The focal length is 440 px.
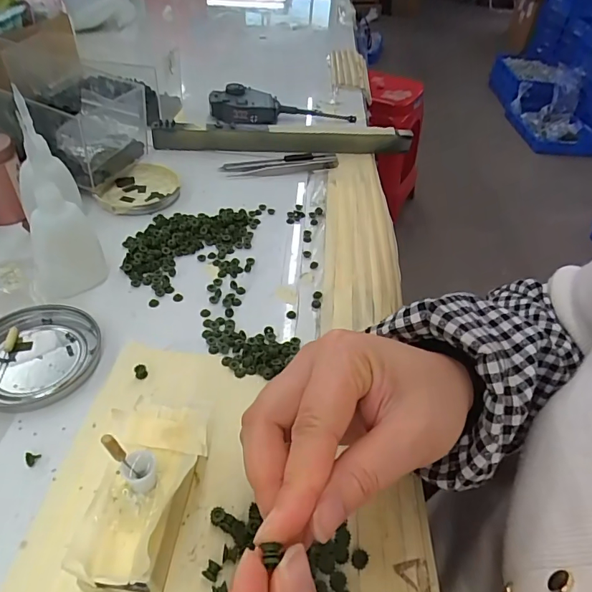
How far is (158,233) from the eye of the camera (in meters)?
0.381

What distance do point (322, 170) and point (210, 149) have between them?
0.430 feet

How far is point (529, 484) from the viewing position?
225mm

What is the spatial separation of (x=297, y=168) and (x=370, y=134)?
0.102 meters

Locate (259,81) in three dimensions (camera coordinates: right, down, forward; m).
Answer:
(-0.087, -0.504, 1.039)

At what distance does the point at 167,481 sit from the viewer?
0.205 metres

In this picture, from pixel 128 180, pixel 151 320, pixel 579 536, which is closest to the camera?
pixel 579 536

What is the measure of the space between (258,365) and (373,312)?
0.330 feet

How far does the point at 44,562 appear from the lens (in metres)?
0.205

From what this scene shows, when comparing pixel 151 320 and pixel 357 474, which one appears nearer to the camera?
pixel 357 474

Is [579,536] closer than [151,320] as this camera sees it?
Yes

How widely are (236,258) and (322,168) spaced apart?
180mm

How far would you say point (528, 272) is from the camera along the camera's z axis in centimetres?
207.5

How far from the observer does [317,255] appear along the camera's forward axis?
379 millimetres

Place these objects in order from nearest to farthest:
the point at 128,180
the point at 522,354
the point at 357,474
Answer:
the point at 357,474 < the point at 522,354 < the point at 128,180

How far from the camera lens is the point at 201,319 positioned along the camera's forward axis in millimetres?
321

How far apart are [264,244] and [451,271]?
1.756 metres

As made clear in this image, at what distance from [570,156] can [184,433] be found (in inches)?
104.73

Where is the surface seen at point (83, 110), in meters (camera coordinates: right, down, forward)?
(-0.217, -0.189, 0.451)

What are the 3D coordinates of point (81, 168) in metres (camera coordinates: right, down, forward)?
(-0.192, -0.114, 0.395)

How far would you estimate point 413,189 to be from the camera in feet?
6.242

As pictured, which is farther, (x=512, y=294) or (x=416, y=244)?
(x=416, y=244)

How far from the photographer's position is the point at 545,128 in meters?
2.418
